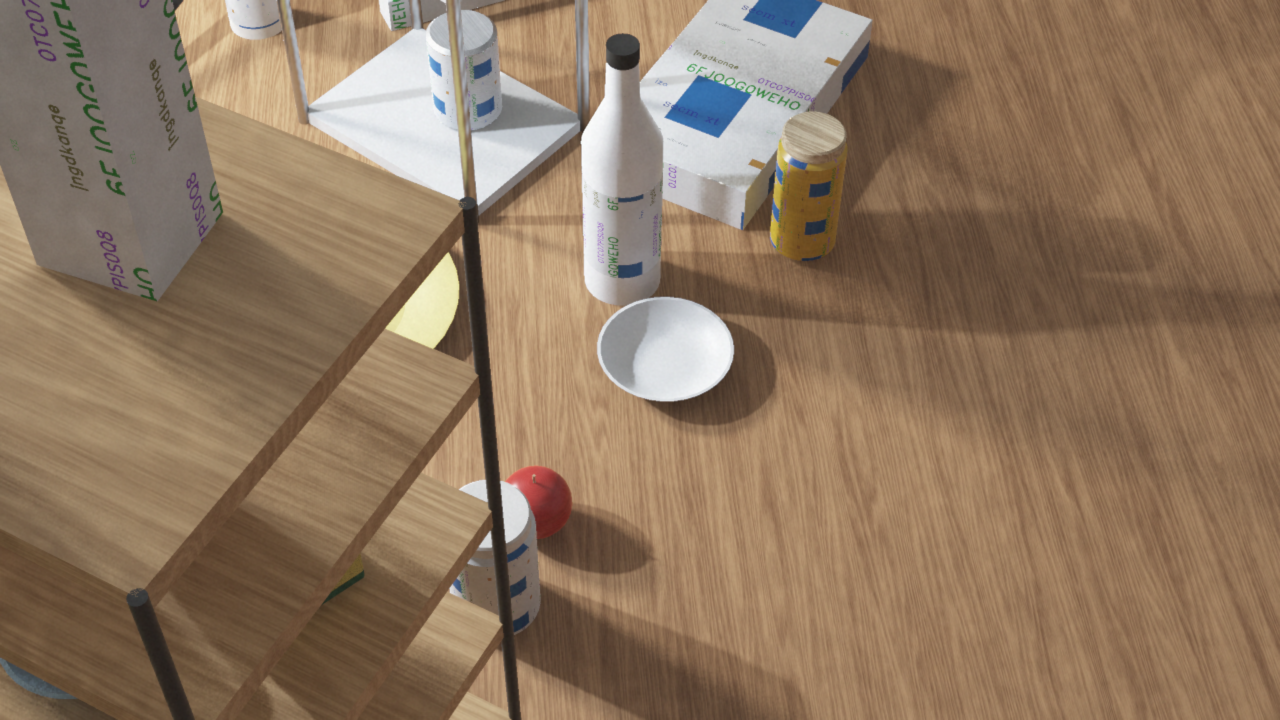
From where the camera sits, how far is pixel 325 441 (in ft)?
3.18

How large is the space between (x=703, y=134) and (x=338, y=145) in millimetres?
395

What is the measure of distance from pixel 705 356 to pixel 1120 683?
49.1 cm

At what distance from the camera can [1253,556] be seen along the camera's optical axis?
1.58 meters

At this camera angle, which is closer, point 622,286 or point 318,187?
point 318,187

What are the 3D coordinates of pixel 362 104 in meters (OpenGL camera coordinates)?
(-0.301, 0.277, -1.931)

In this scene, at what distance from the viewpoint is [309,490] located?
94.8 centimetres

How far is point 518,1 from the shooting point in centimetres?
206.9

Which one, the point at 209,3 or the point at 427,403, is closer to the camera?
the point at 427,403

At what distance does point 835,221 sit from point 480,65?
0.40 meters

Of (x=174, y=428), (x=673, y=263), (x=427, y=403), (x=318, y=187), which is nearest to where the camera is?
(x=174, y=428)

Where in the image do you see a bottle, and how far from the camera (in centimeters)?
(622, 185), 163.9 centimeters

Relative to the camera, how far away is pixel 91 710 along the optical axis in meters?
1.01

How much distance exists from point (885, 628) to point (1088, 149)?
0.66 metres

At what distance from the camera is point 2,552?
92.1 cm

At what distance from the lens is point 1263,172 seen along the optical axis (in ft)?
6.22

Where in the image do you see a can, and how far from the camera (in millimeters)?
(477, 69), 1840 millimeters

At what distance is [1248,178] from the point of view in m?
1.89

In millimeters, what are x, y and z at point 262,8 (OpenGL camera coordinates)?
(-422, 393, -1992)
